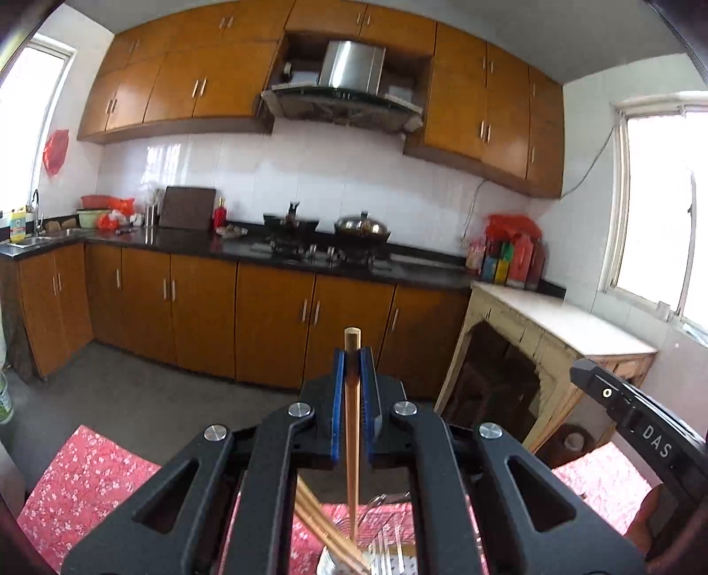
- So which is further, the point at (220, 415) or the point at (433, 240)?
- The point at (433, 240).
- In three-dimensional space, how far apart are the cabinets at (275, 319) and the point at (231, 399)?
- 0.50 m.
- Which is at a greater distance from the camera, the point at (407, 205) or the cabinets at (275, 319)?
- The point at (407, 205).
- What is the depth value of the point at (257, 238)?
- 1.55 m.
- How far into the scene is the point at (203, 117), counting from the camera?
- 1.13 m.
